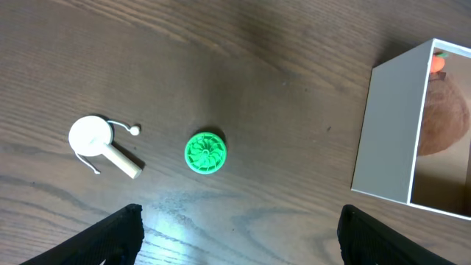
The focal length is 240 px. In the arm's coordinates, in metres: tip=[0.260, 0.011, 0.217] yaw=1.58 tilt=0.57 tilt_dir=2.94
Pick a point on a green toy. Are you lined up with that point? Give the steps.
Green toy: pixel (204, 153)
Where the gripper would land: (212, 175)
Gap right in the image ≈ -0.011 m
Gap up in the image ≈ 0.028 m
Image right, in the arm's axes = (cos(yaw), sin(yaw)) = (cos(1.58), sin(1.58)) = (-0.009, 1.000)
Image up, in the arm's axes = (-sin(yaw), cos(yaw)) = (-1.000, -0.009)
Move = gap right × image right + gap up × image up = -0.011 × (-0.009, 1.000) + 0.028 × (-1.000, -0.009) = (-0.028, -0.011) m
New position = tip + move = (0.260, 0.011) + (-0.028, -0.011) = (0.232, 0.000) m
Distance to move = √((-0.028)² + (-0.011)²) = 0.030 m
Lined up (within 0.02 m)? 0.030 ≥ 0.02, so no
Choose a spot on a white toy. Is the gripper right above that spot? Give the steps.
White toy: pixel (93, 136)
Where the gripper would land: (212, 175)
Gap right in the image ≈ -0.151 m
Gap up in the image ≈ 0.047 m
Image right, in the arm's axes = (cos(yaw), sin(yaw)) = (cos(1.58), sin(1.58)) = (-0.009, 1.000)
Image up, in the arm's axes = (-sin(yaw), cos(yaw)) = (-1.000, -0.009)
Move = gap right × image right + gap up × image up = -0.151 × (-0.009, 1.000) + 0.047 × (-1.000, -0.009) = (-0.046, -0.151) m
New position = tip + move = (0.260, 0.011) + (-0.046, -0.151) = (0.214, -0.140) m
Distance to move = √((-0.046)² + (-0.151)²) = 0.158 m
Lined up (within 0.02 m)? 0.158 ≥ 0.02, so no
